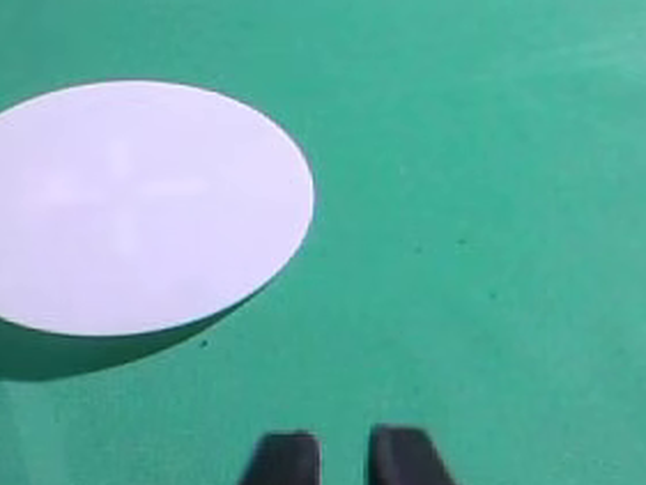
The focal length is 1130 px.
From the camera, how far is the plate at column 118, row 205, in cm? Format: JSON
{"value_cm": 34.8}
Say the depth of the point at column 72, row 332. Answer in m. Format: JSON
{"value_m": 0.306}
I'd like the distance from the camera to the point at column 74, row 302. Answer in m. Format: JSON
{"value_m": 0.316}
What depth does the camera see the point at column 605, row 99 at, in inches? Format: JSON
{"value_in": 14.7}
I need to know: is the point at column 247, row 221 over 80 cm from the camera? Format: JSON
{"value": false}
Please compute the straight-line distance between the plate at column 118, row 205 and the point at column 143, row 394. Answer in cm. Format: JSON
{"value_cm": 7.3}
